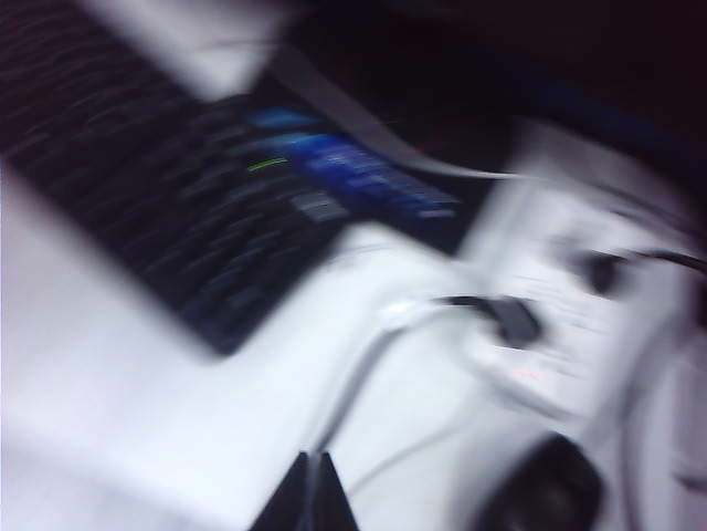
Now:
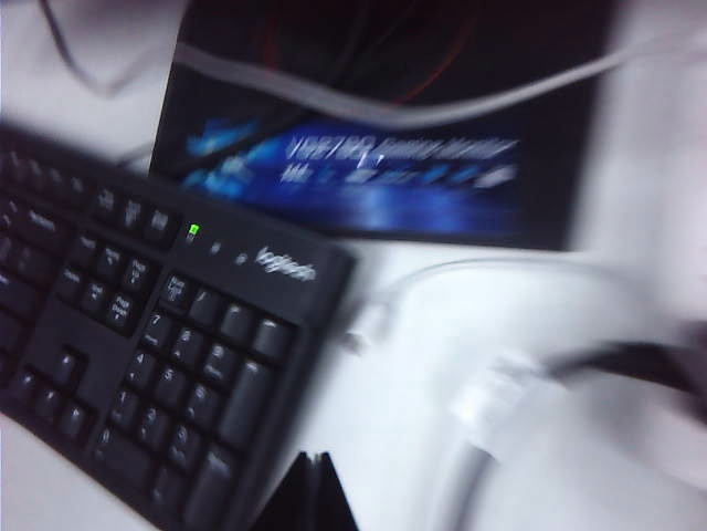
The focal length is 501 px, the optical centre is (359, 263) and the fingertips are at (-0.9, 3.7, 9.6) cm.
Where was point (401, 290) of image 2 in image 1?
[363, 251]
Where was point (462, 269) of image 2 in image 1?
[399, 252]
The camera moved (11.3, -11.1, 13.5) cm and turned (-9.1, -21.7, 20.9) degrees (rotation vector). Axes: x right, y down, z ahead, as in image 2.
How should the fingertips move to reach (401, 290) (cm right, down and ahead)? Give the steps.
Match in image 1: (363, 251)
Lens distortion: small
Corrected for the turn = (363, 251) rotated by (9.1, 21.7, -20.9) degrees = (540, 130)
Shift in y = 130 - 290 = -160 px
Pixels from centre = 130 - 263 = -133 px
Depth = (focal length · move down - pixels from centre · move ahead) / shift = (501 · (-11.1) - (-133) · 13.5) / (-160) = (-5561.1 - (-1795.5)) / (-160) = -3765.6 / (-160) = 23.5 cm
Right of the camera = (x - centre x) · depth / focal length = (401 - 359) · 23.5 / 501 = 2.0 cm
Down from the camera = (y - centre y) · depth / focal length = (290 - 263) · 23.5 / 501 = 1.3 cm
From the fingertips = (right, down, depth) - fingertips = (2.0, 1.3, 23.5) - (-0.9, 3.7, 9.6) = (2.9, -2.4, 13.9) cm
Between the fingers? no
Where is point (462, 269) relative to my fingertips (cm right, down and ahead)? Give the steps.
Match in image 1: (399, 252)
Lens distortion: small
Corrected for the turn = (399, 252) rotated by (9.1, 21.7, -20.9) degrees = (581, 114)
Shift in y = 114 - 269 = -155 px
Pixels from centre = 114 - 263 = -149 px
Depth = (focal length · move down - pixels from centre · move ahead) / shift = (501 · (-11.1) - (-149) · 13.5) / (-155) = (-5561.1 - (-2011.5)) / (-155) = -3549.6 / (-155) = 22.9 cm
Right of the camera = (x - centre x) · depth / focal length = (462 - 359) · 22.9 / 501 = 4.7 cm
Down from the camera = (y - centre y) · depth / focal length = (269 - 263) · 22.9 / 501 = 0.3 cm
From the fingertips = (right, down, depth) - fingertips = (4.7, 0.3, 22.9) - (-0.9, 3.7, 9.6) = (5.6, -3.4, 13.3) cm
Between the fingers? no
